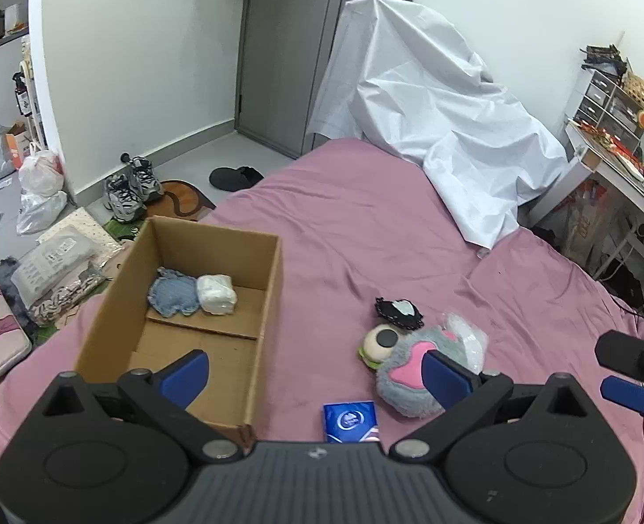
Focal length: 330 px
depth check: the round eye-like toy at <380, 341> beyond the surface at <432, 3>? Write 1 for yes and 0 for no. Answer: 0
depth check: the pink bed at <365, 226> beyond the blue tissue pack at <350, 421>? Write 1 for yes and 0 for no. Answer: 1
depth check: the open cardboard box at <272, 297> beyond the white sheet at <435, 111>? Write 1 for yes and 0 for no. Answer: 0
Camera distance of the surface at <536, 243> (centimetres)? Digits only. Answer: 53.8
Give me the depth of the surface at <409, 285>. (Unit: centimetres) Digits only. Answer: 42.7
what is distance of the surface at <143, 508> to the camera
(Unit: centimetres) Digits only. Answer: 3.7
